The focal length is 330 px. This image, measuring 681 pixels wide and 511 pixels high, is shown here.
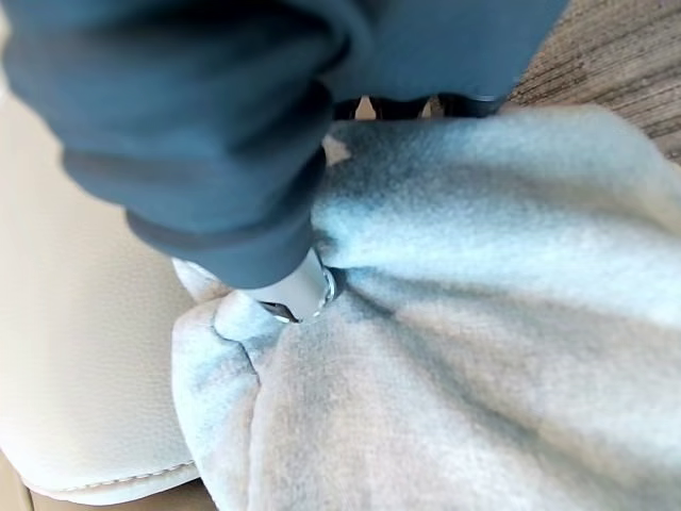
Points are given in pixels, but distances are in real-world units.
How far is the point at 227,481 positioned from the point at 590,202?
117 mm

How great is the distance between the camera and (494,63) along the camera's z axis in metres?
0.063

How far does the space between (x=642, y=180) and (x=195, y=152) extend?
3.81 inches

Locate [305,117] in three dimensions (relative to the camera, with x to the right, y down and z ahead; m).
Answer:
(-0.003, -0.023, 0.050)

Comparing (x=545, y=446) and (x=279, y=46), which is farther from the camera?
(x=545, y=446)

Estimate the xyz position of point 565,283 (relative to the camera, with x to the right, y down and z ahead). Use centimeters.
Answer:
(5.3, 0.3, 7.5)

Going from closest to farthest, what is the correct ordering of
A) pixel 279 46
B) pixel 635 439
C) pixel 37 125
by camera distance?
pixel 279 46
pixel 635 439
pixel 37 125

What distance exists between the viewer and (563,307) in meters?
0.076

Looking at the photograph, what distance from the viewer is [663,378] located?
2.64 inches

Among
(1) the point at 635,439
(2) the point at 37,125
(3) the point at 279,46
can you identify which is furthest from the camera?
(2) the point at 37,125

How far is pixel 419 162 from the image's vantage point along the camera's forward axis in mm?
81

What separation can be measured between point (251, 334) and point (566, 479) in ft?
0.265

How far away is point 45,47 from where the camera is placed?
37 millimetres

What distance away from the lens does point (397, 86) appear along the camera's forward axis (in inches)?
2.53

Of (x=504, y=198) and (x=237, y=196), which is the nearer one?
(x=237, y=196)

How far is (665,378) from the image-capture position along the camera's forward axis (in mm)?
67

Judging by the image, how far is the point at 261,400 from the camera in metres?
0.096

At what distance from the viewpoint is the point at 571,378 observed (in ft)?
0.234

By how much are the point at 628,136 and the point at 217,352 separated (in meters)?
0.122

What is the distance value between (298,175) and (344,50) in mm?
20

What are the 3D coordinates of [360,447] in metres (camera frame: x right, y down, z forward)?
(0.008, 0.041, 0.079)

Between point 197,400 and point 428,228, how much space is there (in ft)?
0.280

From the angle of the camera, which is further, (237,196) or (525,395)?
(525,395)
